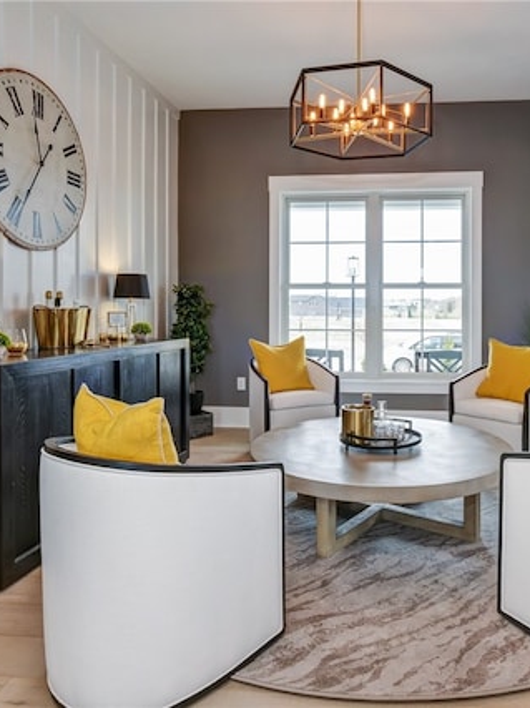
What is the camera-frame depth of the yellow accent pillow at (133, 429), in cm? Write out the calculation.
Opposite edges: (73, 420), (172, 433)
Real size across the line of sight ≈ 28.1 cm
Size in the image = √((172 − 73)² + (433 − 420)²) = 100 px
Focal length ≈ 590 px
Distance from the camera = focal length × real size / size in the image = 590 × 28.1 / 100 = 165.8 cm
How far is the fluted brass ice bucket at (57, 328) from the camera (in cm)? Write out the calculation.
Opposite edges: (32, 320), (90, 320)
Real size across the line of sight ≈ 33.7 cm
Size in the image = 90 − 32 = 58 px
Distance from the camera = focal length × real size / size in the image = 590 × 33.7 / 58 = 342.8 cm
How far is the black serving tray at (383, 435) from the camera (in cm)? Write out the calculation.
Opposite edges: (340, 436), (422, 436)
Real size across the line of sight ≈ 39.7 cm
Size in the image = 422 − 340 = 82 px
Distance from the camera = focal length × real size / size in the image = 590 × 39.7 / 82 = 285.6 cm
